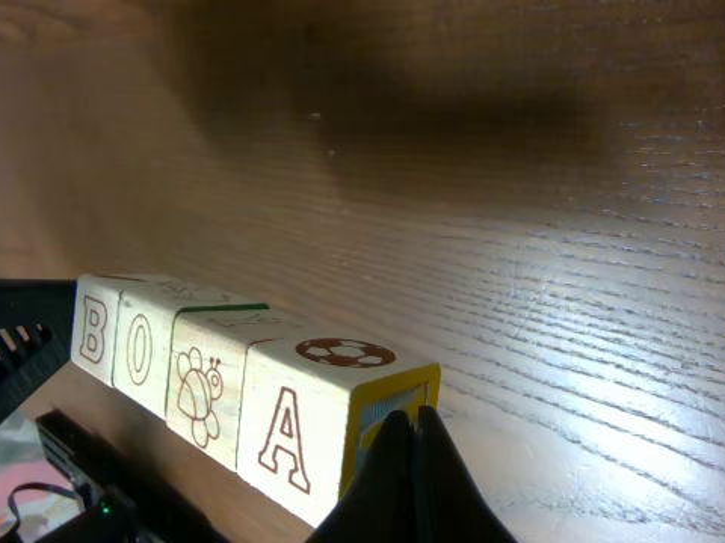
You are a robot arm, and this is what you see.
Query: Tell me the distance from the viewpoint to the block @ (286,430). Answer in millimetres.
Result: 100 millimetres
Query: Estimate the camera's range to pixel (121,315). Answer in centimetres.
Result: 14.7 centimetres
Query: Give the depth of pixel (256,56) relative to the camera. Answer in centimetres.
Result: 23.2 centimetres
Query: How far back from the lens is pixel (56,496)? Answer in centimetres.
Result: 53.0 centimetres
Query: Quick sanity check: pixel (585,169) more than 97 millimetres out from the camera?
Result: Yes
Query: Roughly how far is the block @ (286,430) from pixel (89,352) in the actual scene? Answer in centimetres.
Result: 8.9 centimetres
